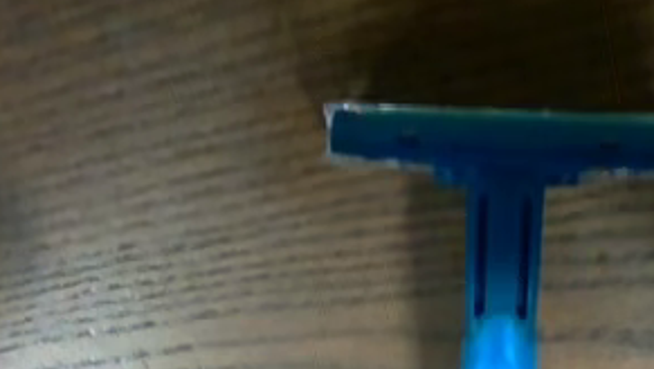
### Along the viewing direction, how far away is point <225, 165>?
Approx. 10.5 centimetres

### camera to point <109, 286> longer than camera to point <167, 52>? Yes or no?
Yes

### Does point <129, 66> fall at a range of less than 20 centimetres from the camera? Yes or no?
Yes

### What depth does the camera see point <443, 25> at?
Approx. 8.7 centimetres

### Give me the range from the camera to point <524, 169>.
Approx. 8.1 centimetres

